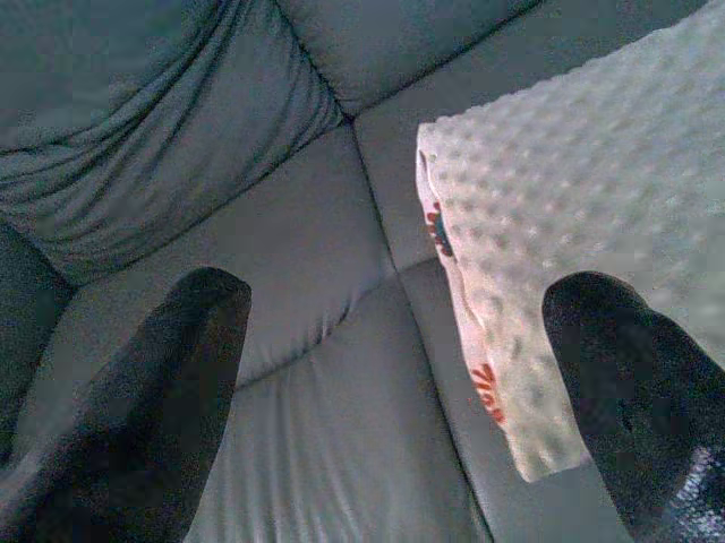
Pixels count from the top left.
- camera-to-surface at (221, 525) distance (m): 0.37
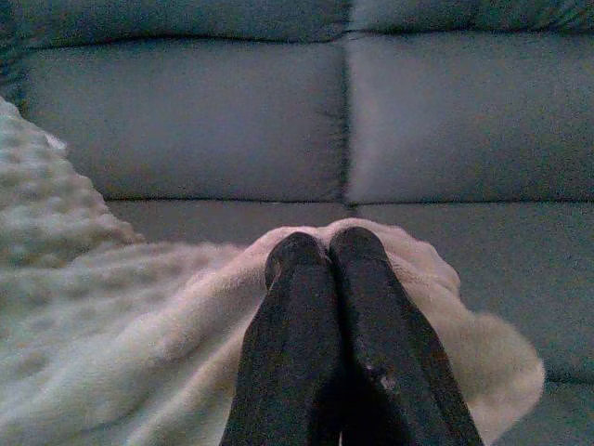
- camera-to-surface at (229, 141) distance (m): 0.60
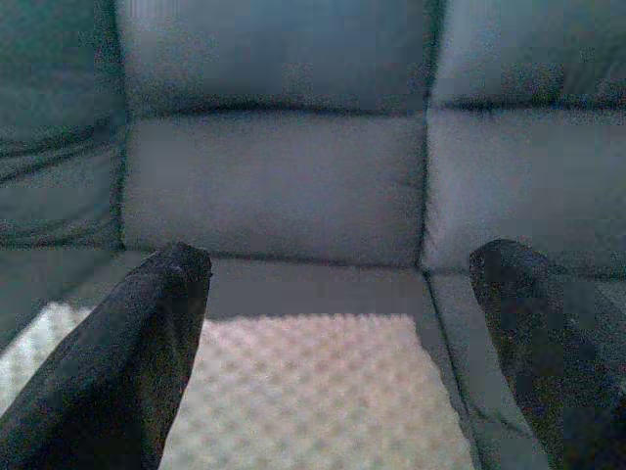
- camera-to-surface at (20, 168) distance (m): 0.68
